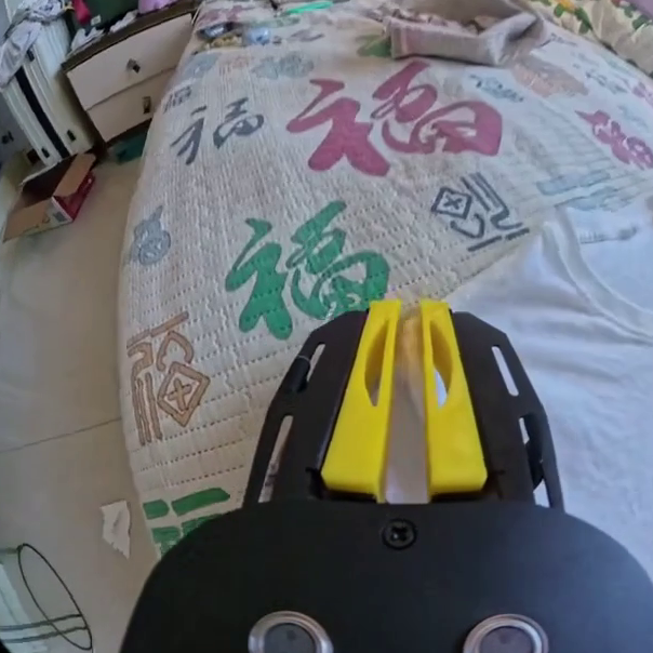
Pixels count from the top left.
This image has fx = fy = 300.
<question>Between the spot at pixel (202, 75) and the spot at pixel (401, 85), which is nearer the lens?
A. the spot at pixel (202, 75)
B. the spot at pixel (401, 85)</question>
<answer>B</answer>
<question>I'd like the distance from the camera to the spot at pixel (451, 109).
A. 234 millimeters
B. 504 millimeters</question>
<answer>A</answer>
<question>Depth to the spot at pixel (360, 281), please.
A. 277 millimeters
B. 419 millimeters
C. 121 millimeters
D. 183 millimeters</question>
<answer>D</answer>
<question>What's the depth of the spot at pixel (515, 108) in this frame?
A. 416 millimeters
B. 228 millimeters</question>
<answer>B</answer>
